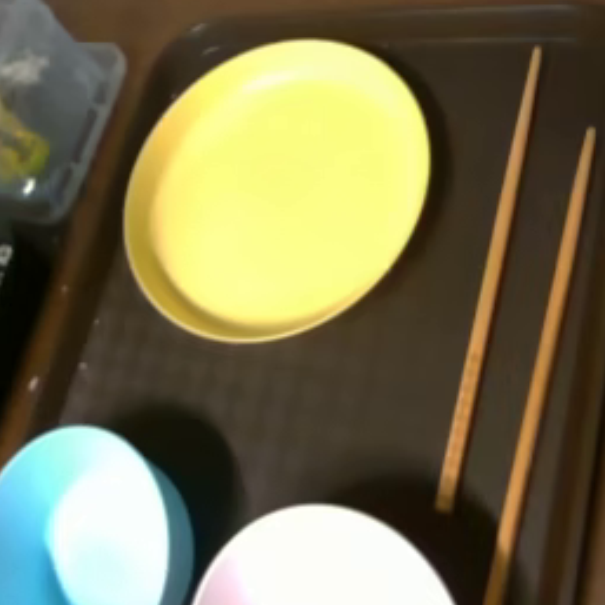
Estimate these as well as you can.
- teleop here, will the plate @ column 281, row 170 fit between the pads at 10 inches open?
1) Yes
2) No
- 1
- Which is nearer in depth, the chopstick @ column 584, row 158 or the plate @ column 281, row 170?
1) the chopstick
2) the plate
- 1
